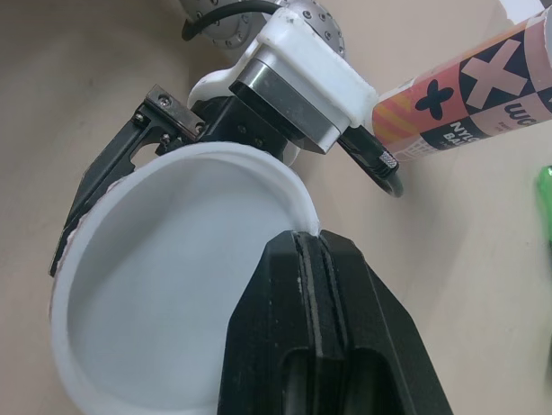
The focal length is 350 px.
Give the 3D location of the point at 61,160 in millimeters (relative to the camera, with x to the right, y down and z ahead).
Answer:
(-118, -26, 191)

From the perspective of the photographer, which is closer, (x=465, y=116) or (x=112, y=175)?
(x=112, y=175)

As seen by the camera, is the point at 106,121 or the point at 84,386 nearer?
the point at 84,386

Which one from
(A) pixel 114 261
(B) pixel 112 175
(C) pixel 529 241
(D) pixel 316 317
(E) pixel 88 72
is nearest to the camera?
(D) pixel 316 317

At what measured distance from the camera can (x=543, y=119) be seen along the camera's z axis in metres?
0.229

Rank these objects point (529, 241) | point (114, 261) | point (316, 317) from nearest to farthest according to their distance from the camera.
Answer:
point (316, 317) < point (114, 261) < point (529, 241)

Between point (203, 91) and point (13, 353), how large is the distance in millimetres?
157

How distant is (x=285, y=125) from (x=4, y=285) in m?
0.162

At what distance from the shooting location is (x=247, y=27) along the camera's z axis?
7.99 inches

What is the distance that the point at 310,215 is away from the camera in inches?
3.96

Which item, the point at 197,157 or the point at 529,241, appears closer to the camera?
the point at 197,157

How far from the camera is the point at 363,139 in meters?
0.140

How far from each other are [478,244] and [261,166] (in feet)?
1.223

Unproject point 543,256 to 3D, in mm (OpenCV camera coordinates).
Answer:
(357, 65, 463)

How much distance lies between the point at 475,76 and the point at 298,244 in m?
0.221

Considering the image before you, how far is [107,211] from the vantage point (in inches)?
3.09

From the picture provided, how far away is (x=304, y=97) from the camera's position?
0.370ft

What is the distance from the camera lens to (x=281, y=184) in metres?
0.103

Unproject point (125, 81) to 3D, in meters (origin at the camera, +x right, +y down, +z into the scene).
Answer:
(-0.092, -0.077, 0.213)

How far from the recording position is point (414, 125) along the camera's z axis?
0.921ft

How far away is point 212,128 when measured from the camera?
0.142 m

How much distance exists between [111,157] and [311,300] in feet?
0.331

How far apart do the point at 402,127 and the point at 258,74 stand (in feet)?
0.697
